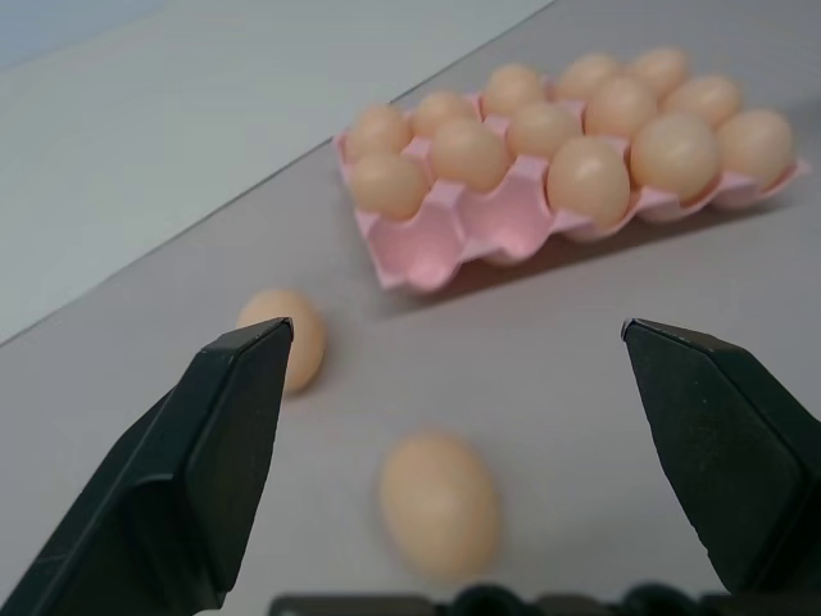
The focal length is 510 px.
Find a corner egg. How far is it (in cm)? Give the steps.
Pixel: (588, 179)
Edge pixels: (550, 163), (630, 194)
Apparent size = sqrt((630 - 550)^2 + (194 - 163)^2) = 86 px
Actual size ≈ 4.0 cm
Depth = focal length * actual size / apparent size = 510 * 4.0 / 86 = 23.7 cm
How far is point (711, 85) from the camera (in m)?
0.28
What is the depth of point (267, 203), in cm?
30.8
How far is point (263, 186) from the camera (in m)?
0.32
